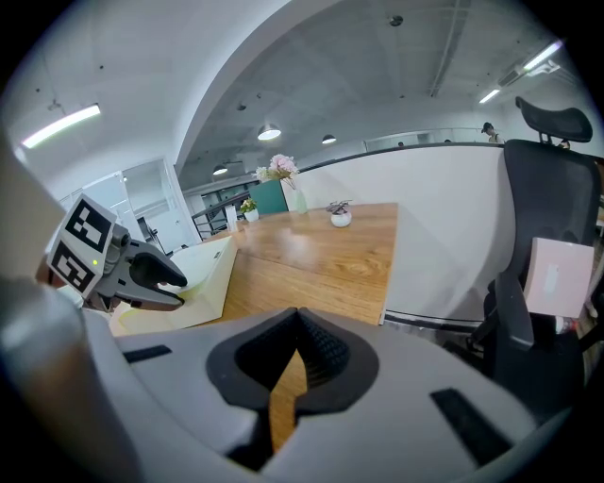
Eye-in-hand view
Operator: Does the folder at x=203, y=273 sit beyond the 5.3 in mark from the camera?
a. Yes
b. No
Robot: a
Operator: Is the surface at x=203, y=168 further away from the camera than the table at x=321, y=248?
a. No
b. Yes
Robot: b
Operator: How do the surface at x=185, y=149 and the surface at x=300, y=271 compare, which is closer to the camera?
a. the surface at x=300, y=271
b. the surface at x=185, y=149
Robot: a
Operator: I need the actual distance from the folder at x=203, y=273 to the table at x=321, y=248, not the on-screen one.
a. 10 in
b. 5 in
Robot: a
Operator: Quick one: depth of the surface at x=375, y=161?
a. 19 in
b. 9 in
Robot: a
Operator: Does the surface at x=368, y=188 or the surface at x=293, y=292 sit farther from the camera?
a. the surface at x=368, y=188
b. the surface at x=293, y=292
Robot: a
